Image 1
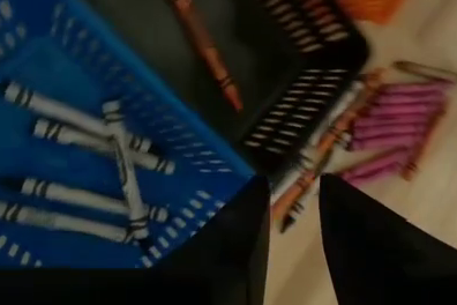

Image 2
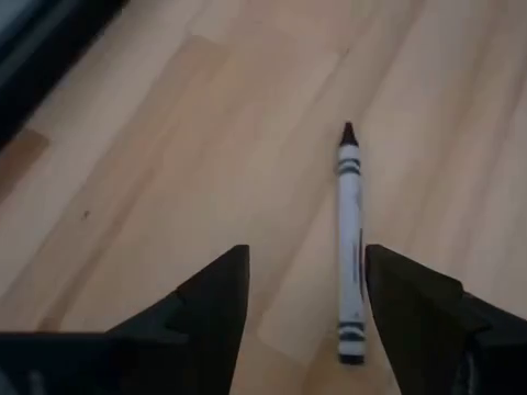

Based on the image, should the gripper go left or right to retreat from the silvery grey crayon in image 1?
right
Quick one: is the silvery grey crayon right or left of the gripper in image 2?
right
